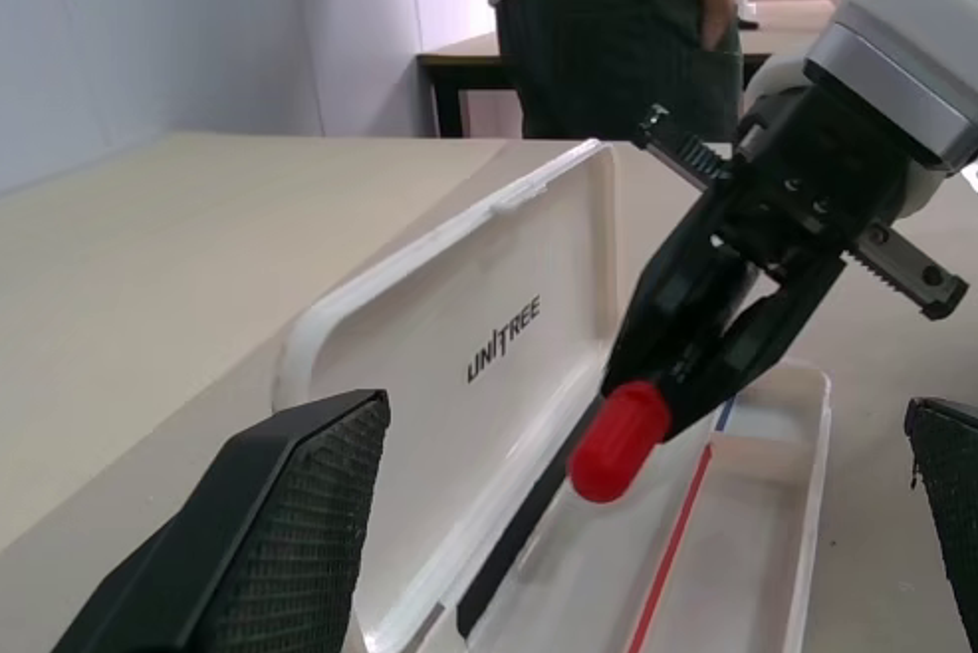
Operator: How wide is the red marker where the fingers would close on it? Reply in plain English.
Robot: A grasp on the red marker requires a jaw opening of about 1.7 centimetres.
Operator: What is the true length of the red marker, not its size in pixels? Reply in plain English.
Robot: Judging from the image, the red marker is about 3.6 centimetres long.
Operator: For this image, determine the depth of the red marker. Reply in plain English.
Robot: In this image, the depth of the red marker is roughly 21.0 centimetres.
